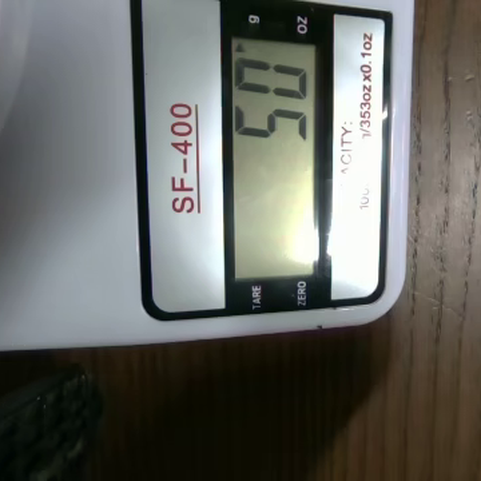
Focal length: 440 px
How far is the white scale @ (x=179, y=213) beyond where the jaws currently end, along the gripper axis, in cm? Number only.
1.4

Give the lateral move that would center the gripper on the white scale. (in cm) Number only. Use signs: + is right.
-2.6

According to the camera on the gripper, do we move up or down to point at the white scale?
up

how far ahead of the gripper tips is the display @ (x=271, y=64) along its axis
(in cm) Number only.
3.0

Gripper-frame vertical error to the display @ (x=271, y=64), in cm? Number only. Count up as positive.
6.5

